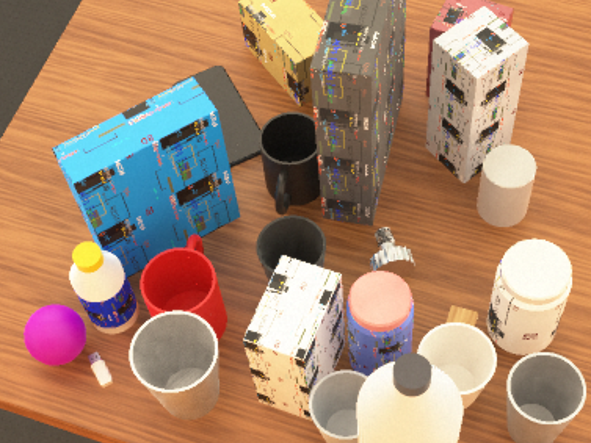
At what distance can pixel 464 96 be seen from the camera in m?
1.140

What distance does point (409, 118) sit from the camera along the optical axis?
1320 mm

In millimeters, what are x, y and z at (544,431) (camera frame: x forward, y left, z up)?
(1020, -240, -202)

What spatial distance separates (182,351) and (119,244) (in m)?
0.139

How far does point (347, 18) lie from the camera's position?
104.8 centimetres

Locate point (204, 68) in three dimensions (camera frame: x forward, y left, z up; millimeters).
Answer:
(1383, 117, 197)

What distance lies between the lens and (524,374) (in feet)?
3.470

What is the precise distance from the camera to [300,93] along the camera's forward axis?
1.317m

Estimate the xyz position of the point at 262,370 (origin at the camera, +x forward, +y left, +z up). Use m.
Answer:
(1.052, 0.033, -0.147)

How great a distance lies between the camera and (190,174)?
45.01 inches

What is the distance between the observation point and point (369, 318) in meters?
1.024

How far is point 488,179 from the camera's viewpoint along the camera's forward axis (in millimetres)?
1169

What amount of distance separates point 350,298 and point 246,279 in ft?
0.693

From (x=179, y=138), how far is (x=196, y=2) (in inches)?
16.22

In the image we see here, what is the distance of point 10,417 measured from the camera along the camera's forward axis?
2.060m
